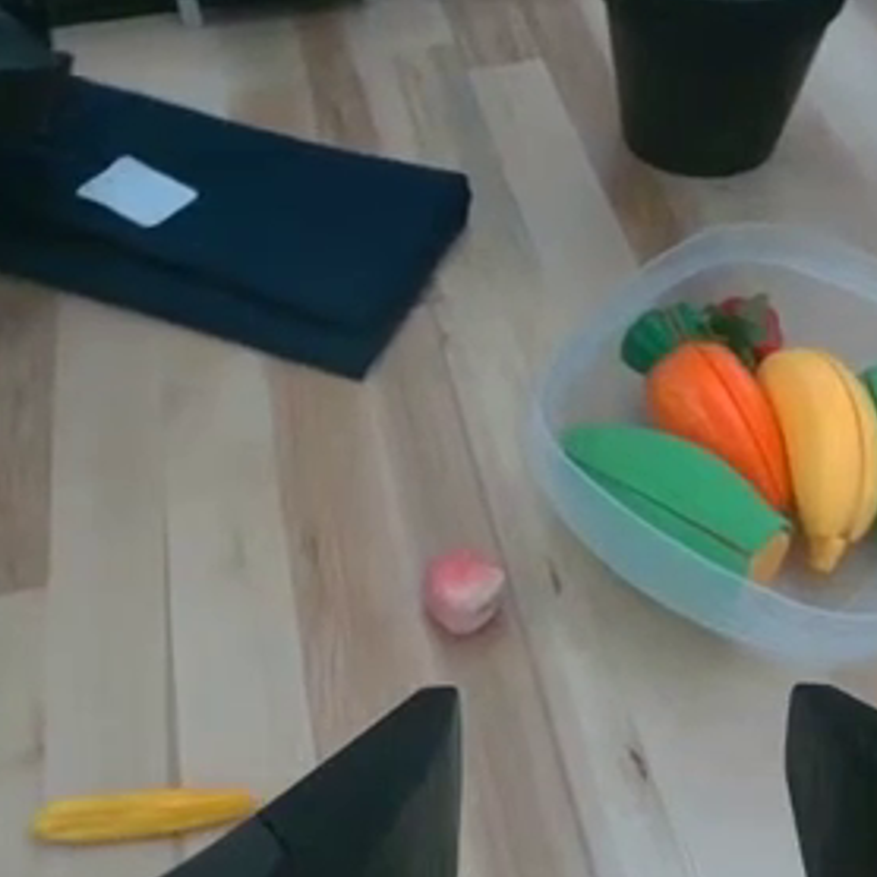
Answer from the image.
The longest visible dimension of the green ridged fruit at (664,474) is 8.1cm.
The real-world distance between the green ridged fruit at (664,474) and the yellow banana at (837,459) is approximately 6.5cm.
